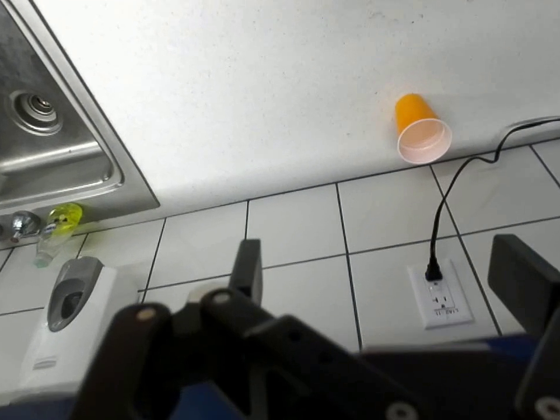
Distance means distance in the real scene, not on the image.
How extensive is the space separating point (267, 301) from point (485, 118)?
1.815ft

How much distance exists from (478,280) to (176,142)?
2.015 feet

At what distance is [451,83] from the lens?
2.534ft

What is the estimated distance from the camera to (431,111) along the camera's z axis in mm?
754

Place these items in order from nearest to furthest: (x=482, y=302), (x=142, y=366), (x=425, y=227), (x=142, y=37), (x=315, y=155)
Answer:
(x=142, y=366), (x=482, y=302), (x=142, y=37), (x=425, y=227), (x=315, y=155)

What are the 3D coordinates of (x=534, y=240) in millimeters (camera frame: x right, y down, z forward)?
(439, 53, 719)

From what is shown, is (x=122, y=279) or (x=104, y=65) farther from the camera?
(x=122, y=279)

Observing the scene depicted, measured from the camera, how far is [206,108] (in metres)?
0.808

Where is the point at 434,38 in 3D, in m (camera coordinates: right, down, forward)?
(0.263, -0.292, 0.714)

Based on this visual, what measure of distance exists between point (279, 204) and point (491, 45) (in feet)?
1.666

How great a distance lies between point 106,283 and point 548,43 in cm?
88.7

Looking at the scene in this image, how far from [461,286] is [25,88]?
94.3cm

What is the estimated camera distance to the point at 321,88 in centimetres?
77.9

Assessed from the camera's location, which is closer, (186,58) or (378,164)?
(186,58)

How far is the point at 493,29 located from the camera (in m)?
0.704

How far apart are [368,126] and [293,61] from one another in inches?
8.01

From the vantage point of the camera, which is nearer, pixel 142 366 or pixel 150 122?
pixel 142 366

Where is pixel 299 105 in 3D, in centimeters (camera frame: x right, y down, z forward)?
(3.7, -19.8, 80.2)

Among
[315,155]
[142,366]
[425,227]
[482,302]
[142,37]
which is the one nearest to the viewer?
[142,366]

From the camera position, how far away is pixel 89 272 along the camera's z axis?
0.774m

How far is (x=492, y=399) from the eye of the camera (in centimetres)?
7.9

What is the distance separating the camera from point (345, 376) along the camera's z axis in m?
0.078

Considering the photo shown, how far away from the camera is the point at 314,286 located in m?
0.766
